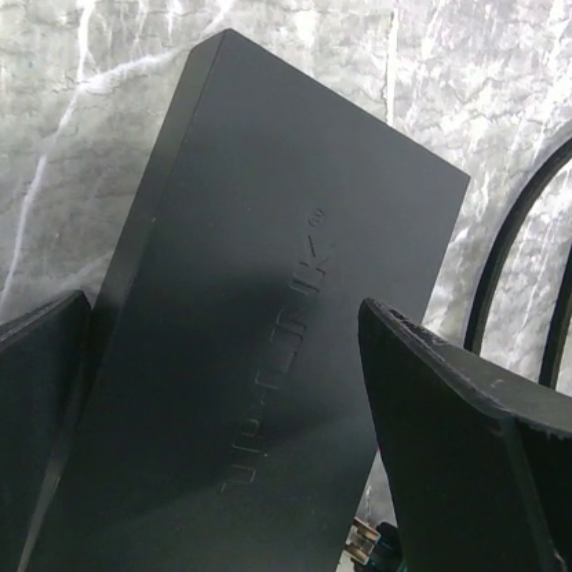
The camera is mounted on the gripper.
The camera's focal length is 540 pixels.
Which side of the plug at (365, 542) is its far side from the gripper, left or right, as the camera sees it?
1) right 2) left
1
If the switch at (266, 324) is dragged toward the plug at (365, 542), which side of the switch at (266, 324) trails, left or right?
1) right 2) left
2
